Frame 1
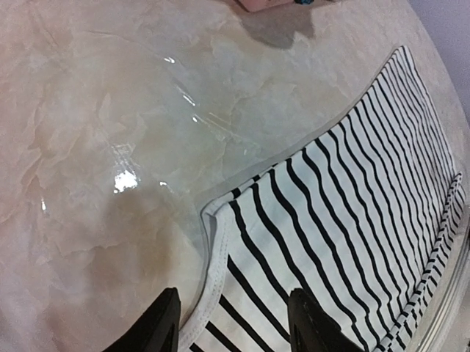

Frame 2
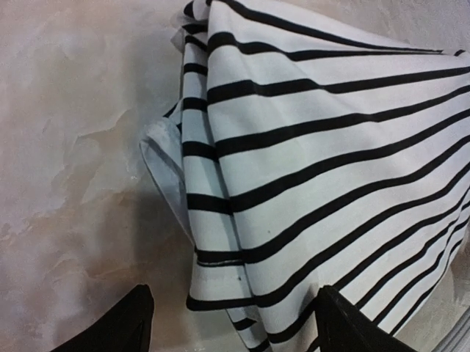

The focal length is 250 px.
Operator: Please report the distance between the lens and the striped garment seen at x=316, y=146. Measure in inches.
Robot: about 4.2 in
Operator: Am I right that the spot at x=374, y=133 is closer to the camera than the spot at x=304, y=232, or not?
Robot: no
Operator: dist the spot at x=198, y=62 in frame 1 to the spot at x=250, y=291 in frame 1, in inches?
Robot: about 6.5 in
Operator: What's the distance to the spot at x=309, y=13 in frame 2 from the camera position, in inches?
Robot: about 4.6 in
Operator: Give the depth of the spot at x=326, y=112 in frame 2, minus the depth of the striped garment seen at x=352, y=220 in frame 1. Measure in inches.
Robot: -3.8 in
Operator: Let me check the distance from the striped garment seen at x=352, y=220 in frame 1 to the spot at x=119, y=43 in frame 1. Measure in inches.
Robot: about 9.3 in
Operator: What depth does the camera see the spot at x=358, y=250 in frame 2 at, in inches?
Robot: about 4.4 in
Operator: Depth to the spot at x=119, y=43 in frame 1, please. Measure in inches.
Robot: about 5.7 in
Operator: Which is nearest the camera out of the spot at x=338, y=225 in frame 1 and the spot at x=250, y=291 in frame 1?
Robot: the spot at x=250, y=291 in frame 1
